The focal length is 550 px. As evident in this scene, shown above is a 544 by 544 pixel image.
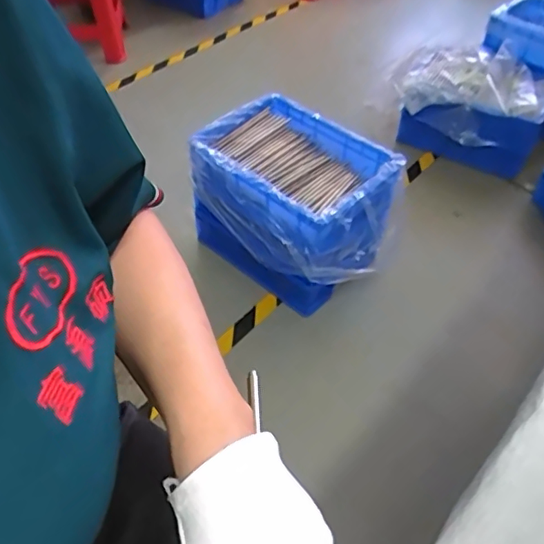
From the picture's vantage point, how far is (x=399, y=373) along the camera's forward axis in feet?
5.148

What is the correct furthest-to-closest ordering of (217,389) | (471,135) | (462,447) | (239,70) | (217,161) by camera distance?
(239,70) > (471,135) > (462,447) > (217,161) > (217,389)

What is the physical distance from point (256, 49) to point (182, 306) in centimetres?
211.8

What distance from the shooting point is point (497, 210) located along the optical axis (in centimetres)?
155.5

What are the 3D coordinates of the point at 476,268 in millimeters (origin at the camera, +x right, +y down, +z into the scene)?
(560, -9, 1510)

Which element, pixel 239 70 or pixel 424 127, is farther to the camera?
pixel 239 70

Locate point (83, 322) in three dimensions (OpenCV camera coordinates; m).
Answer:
(-0.082, 0.022, 0.240)

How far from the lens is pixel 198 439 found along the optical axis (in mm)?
267

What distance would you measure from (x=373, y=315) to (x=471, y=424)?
401mm

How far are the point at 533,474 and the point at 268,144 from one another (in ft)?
3.466

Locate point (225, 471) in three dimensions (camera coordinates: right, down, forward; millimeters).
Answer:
(-22, 94, 259)

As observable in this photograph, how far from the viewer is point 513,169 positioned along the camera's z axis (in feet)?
5.034

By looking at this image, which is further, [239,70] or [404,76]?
[239,70]

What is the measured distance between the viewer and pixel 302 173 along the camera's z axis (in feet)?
4.072

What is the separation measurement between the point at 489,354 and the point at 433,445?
286 millimetres

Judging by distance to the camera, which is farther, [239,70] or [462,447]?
[239,70]

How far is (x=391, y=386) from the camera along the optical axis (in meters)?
1.570

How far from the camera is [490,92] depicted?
147.5cm

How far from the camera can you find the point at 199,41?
2078 millimetres

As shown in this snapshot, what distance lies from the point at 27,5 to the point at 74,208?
8.1cm

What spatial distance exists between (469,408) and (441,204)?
583 millimetres

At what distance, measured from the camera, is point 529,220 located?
60.67 inches

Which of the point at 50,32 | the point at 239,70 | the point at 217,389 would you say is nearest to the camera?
the point at 50,32
